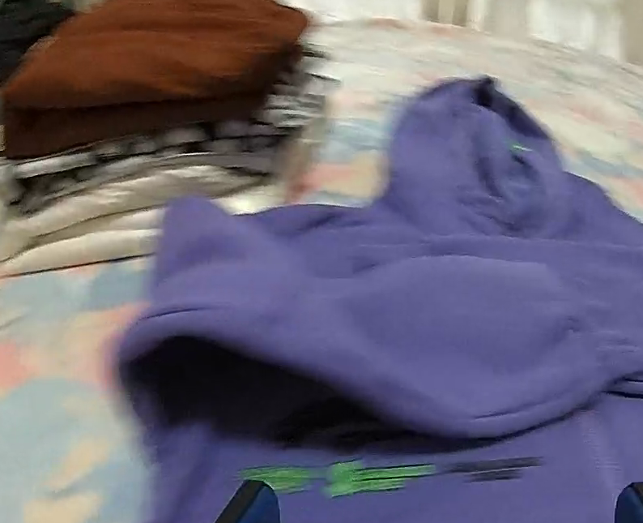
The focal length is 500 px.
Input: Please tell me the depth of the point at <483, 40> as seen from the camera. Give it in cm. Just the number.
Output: 106.9
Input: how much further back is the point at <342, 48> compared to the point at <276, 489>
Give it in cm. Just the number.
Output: 73.7
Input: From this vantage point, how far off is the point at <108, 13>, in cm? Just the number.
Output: 43.4
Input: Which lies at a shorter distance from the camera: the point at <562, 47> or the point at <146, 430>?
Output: point at <146, 430>
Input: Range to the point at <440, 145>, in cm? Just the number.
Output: 47.8
